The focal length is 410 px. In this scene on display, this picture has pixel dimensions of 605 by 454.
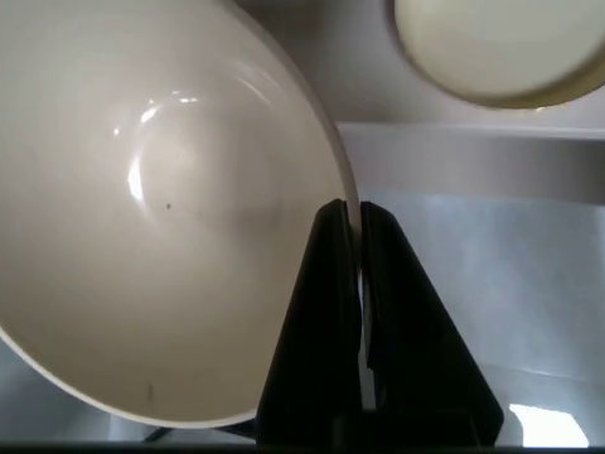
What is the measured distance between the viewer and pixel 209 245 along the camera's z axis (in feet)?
0.676

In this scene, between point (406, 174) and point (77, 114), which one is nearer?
point (77, 114)

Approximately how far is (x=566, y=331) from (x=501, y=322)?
0.298ft

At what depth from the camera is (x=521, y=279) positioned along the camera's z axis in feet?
2.018

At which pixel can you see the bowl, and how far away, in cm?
[138, 201], 21.1 cm

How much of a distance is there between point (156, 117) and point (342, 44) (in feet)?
0.514

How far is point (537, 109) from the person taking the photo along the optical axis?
240mm

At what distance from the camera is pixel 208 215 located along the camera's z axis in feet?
0.670

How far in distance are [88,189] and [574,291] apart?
645 millimetres

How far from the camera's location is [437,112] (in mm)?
273

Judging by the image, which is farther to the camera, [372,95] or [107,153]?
[372,95]

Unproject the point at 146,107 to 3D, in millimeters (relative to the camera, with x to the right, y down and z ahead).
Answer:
(-73, -56, 197)

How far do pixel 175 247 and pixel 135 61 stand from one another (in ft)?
0.287

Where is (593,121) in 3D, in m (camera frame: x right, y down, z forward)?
(0.172, -0.062, 0.234)

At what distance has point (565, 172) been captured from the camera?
50.2 cm

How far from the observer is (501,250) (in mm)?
629

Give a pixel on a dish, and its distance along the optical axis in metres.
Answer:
[514, 46], 0.246 metres

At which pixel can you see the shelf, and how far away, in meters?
(527,126), 0.248 meters

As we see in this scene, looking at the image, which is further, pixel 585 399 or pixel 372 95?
pixel 585 399

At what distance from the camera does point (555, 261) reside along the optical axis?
600mm
